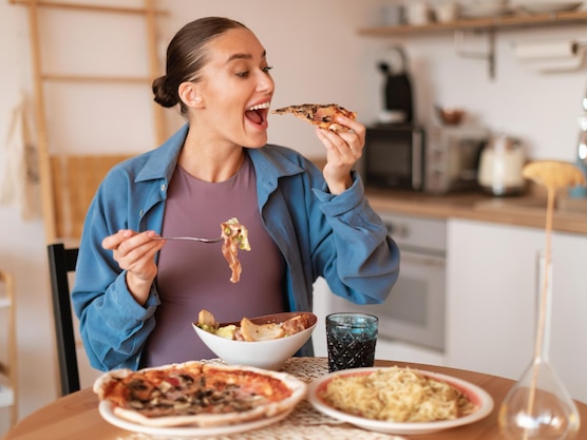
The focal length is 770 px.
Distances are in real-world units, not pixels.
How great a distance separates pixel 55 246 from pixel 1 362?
4.93 ft

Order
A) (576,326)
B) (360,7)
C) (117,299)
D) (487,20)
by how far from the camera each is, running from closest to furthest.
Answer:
(117,299)
(576,326)
(487,20)
(360,7)

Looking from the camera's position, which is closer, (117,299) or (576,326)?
(117,299)

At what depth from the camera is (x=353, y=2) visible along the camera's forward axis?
3.96 m

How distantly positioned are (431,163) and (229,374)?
246 centimetres

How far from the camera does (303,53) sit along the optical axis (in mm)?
3780

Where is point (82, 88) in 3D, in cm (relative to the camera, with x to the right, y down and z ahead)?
(-85, -54, 312)

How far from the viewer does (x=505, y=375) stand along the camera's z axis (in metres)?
2.97

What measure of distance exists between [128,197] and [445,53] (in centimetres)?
258

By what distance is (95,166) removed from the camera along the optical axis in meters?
3.07

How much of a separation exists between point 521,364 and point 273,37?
1.85 meters

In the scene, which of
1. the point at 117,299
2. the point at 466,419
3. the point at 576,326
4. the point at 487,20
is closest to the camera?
the point at 466,419

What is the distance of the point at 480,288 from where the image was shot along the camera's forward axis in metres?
3.04

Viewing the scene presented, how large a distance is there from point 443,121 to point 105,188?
241 cm

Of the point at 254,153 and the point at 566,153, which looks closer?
the point at 254,153

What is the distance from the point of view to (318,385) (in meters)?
1.25

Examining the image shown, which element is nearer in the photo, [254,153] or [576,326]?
[254,153]

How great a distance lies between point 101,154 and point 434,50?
1785 mm

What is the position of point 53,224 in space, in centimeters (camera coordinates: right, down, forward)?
(-93, 2, 297)

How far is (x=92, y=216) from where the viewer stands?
169cm

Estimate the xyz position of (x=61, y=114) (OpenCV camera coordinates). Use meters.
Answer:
(-0.93, -0.42, 3.07)

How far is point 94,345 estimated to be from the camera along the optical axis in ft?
5.26

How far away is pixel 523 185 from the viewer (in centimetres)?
350
